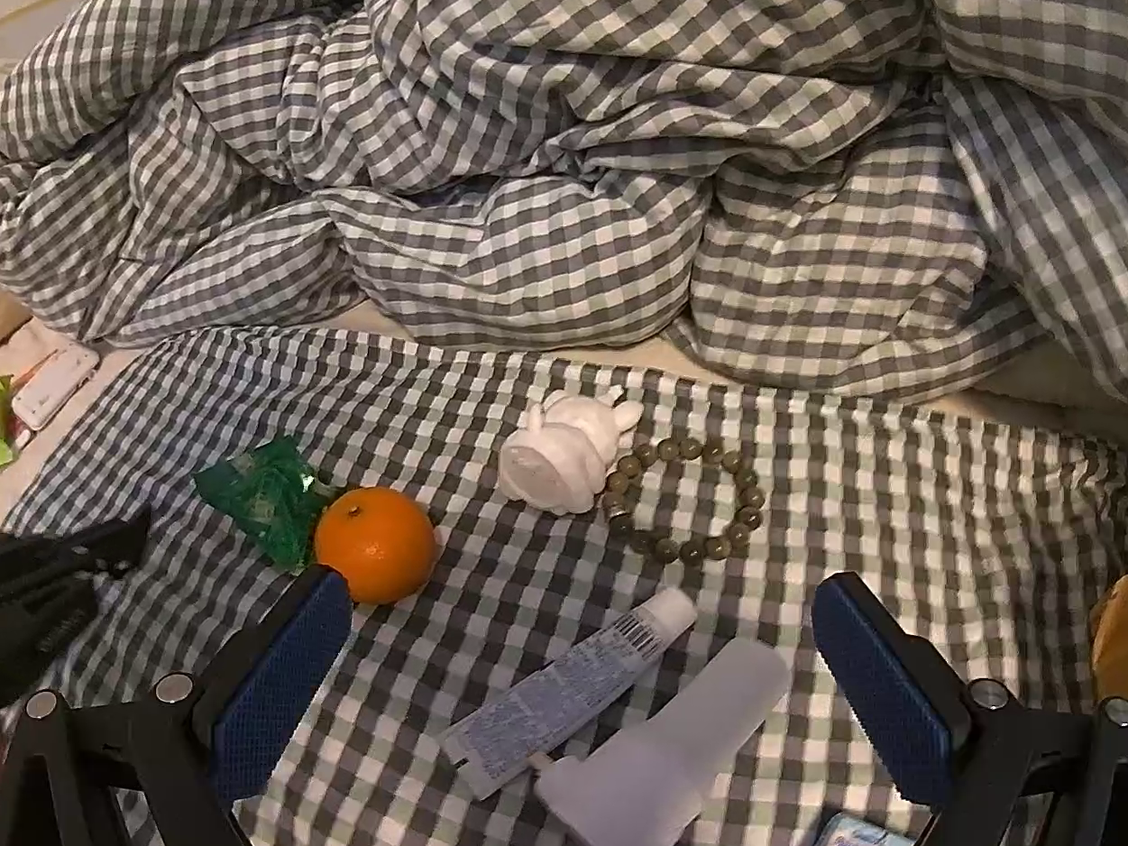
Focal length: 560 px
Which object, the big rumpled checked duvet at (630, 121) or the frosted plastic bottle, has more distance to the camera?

the big rumpled checked duvet

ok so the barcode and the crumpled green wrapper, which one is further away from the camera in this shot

the crumpled green wrapper

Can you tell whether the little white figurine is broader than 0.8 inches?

yes

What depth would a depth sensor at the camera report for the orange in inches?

8.6 inches

